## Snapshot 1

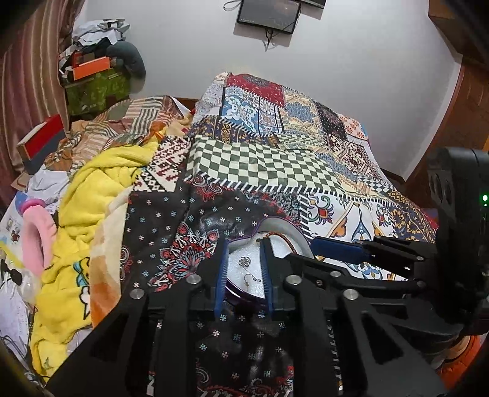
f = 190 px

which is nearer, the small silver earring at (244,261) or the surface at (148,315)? The surface at (148,315) is in front.
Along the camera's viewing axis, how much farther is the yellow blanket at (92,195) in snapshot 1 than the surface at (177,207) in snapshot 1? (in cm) I'd say 3.2 cm.
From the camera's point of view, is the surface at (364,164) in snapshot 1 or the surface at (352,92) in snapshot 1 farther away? The surface at (352,92) in snapshot 1, it's more distant.
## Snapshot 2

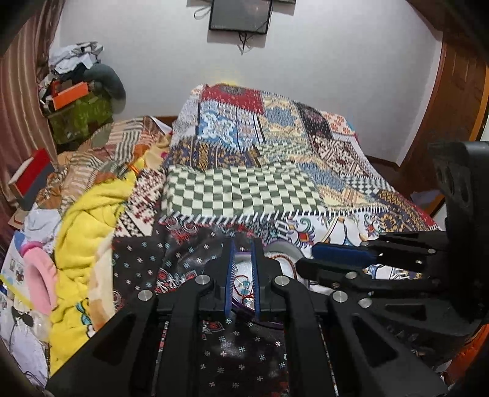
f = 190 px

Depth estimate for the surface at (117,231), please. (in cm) That's 22.4 cm.
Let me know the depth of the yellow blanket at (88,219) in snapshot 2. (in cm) The camera is 26.4 cm from the yellow blanket at (88,219) in snapshot 2.
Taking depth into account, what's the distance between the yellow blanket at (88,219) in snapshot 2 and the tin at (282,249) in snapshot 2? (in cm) Somewhere around 34.6 cm.
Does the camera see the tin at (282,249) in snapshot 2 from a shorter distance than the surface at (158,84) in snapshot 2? yes
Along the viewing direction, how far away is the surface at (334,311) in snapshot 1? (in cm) That's 6.2 cm.
